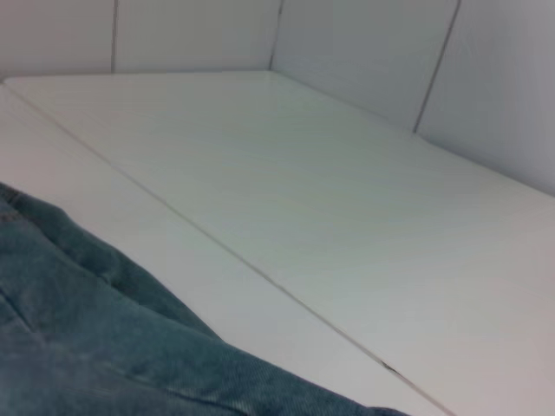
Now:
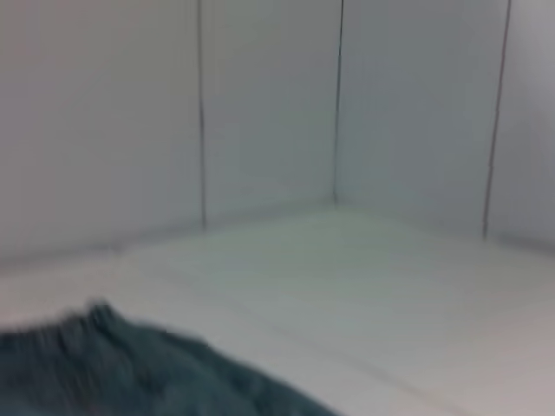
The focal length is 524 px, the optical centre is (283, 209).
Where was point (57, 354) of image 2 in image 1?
out of view
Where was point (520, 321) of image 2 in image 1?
[422, 231]
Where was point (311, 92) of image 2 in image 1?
out of view
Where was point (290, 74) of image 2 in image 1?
out of view
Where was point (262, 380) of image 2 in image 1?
[122, 269]
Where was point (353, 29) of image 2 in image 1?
out of view
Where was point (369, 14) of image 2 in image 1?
out of view
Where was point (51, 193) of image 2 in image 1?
out of view
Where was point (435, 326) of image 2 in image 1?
[335, 225]
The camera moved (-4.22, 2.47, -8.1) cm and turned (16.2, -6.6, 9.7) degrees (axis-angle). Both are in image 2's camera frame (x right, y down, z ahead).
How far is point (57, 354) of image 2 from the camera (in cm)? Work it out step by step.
In image 1: out of view, so can't triangulate
Depth by eye ≈ 48.9 cm
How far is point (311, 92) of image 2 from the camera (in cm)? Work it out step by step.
In image 1: out of view, so can't triangulate
Depth by eye ≈ 116.3 cm
